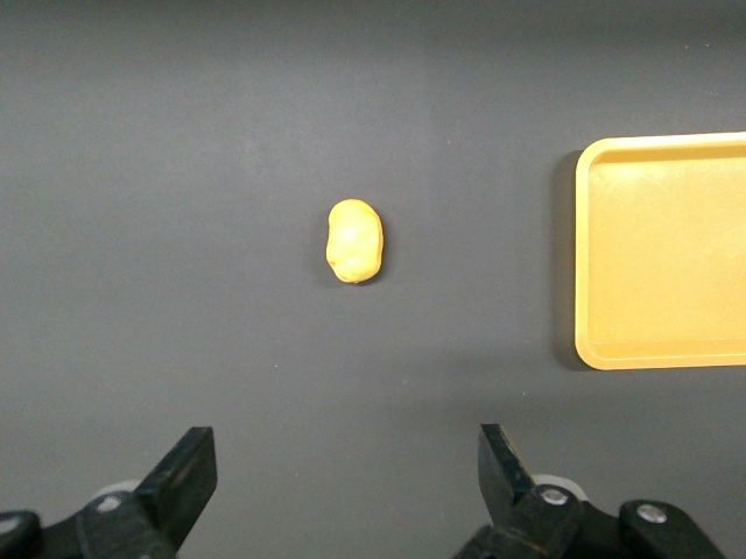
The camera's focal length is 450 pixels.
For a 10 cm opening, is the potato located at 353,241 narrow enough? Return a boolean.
true

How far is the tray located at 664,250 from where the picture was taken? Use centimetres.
52.9

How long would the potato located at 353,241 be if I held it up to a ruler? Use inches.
3.8

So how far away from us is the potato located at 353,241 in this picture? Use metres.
0.499

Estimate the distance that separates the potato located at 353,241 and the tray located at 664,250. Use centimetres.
36.7

